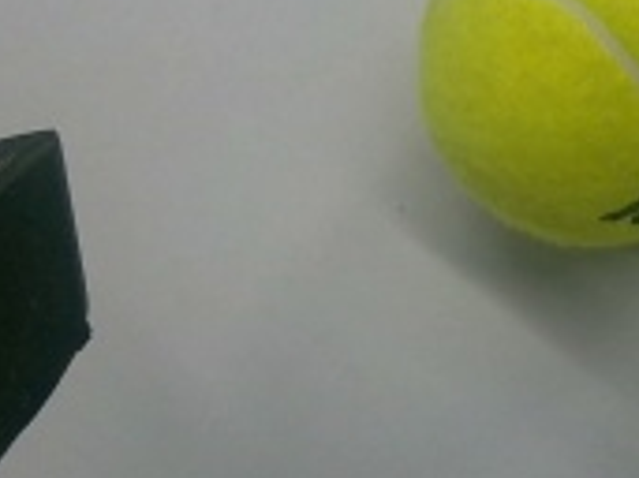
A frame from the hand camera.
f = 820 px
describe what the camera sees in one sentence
A yellow-green tennis ball sits partly out of frame at the top right on a plain light grey surface, with a dark angular piece, likely a gripper finger, at the left edge.
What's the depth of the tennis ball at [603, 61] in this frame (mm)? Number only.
115
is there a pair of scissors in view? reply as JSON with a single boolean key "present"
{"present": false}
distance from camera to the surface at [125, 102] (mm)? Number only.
224
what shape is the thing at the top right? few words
round, like a sphere
